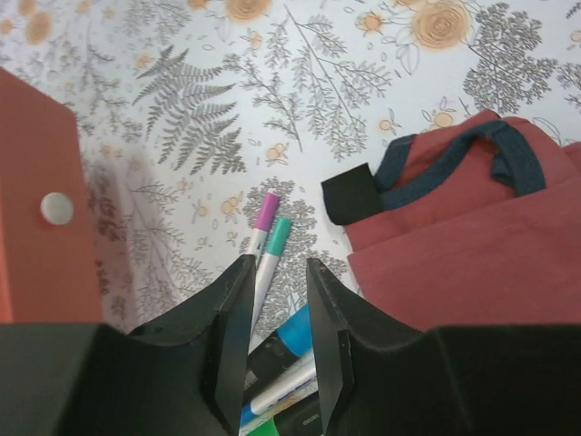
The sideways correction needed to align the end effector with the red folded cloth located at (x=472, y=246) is 12.2 cm right.
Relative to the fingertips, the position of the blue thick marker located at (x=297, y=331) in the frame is lower.
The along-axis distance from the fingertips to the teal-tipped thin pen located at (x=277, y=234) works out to 9.0 cm.
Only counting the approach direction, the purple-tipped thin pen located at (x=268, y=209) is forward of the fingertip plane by 10.9 cm.
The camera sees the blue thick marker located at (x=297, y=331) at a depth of 26.1 cm.
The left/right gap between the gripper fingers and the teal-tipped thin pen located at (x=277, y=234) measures 0.4 cm left.
